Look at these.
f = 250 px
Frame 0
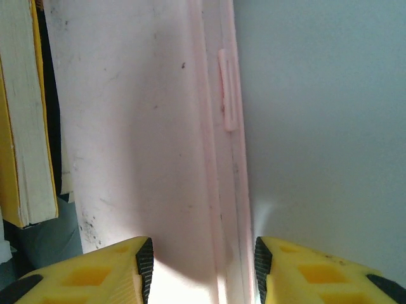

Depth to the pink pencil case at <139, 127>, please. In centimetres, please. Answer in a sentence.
The depth at the pink pencil case at <139, 127> is 11 cm.
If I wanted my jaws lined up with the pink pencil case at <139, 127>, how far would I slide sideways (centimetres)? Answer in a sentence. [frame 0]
Measured left/right from the fingertips, the pink pencil case at <139, 127> sits 3 cm to the left.
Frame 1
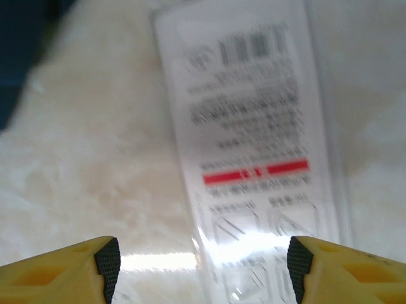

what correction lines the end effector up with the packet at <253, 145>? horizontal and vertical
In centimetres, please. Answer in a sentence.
To line the gripper up with the packet at <253, 145>, it should move 3 cm to the right and 2 cm up.
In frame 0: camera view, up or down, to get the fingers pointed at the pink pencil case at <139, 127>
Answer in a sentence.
To aim directly at the pink pencil case at <139, 127>, the end effector must shift, in its own camera frame, up.
